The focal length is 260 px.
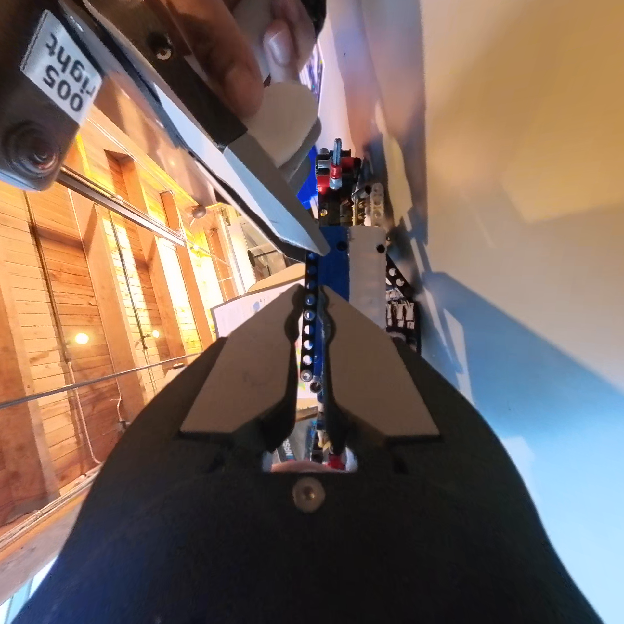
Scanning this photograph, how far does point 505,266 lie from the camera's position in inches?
3.31

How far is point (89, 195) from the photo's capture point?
3250 mm

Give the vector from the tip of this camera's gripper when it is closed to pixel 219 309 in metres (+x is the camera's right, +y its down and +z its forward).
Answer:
(-0.306, 0.008, 0.712)

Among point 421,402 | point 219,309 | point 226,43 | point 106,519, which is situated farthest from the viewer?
point 219,309

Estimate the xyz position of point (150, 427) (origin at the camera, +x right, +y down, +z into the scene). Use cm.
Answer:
(-4.0, 2.9, 6.5)

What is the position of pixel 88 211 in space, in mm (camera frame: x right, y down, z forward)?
(-2964, -1334, 3473)

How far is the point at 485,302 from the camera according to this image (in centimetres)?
9.9

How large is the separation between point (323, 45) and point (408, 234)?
0.605 ft

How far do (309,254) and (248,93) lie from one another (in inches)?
3.04

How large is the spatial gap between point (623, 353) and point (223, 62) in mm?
167

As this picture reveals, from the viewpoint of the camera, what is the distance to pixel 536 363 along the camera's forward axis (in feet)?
0.271

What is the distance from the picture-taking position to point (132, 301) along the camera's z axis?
3.991 m

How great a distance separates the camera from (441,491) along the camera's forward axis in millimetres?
51

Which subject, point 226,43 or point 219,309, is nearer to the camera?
point 226,43

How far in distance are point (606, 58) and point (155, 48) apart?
5.40 inches

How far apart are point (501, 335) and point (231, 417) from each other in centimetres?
9.6

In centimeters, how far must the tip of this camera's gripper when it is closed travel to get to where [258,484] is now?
11.3

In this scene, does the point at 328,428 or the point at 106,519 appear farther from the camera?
the point at 328,428

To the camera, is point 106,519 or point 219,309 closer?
point 106,519

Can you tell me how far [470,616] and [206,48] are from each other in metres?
0.185

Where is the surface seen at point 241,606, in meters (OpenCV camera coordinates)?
(-0.010, 0.043, 0.038)

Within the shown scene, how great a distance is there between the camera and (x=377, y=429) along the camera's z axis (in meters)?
0.065

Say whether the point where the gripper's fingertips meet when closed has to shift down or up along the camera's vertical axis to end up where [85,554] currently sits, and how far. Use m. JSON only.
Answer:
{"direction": "down", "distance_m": 0.057}

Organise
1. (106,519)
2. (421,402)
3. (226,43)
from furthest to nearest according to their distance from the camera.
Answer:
(226,43)
(421,402)
(106,519)

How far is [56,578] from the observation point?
0.142 feet

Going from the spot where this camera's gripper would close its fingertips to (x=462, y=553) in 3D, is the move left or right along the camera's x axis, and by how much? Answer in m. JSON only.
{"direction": "right", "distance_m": 0.025}

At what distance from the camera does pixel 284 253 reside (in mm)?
176
